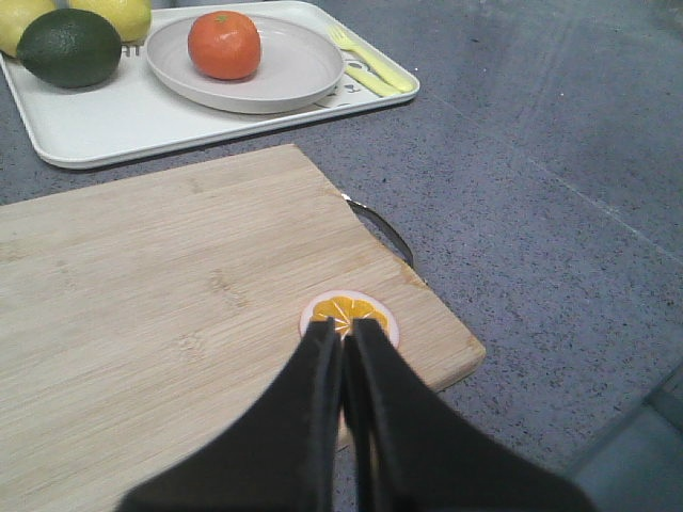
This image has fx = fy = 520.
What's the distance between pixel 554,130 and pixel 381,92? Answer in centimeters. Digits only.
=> 18.9
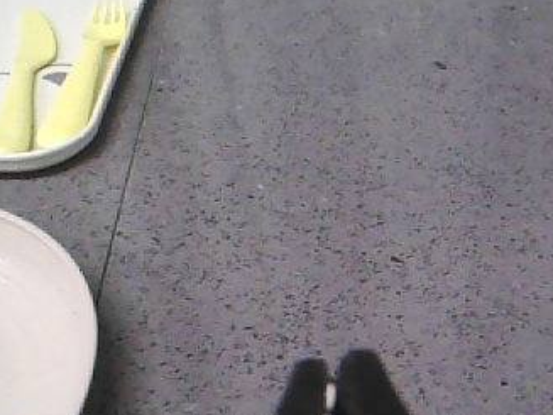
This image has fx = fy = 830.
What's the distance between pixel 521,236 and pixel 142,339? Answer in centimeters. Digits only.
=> 16.9
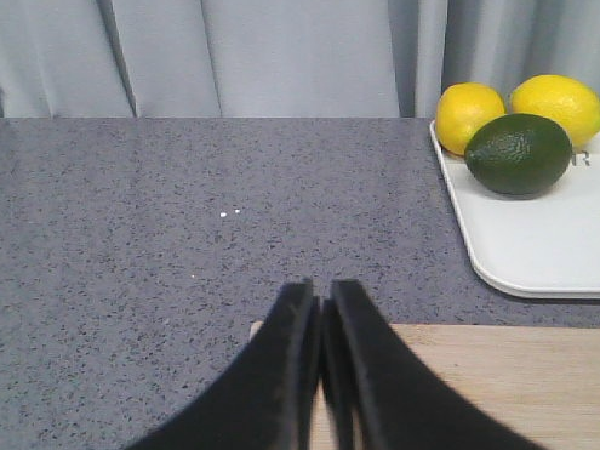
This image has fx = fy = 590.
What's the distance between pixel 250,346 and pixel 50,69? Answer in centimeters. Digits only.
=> 58.8
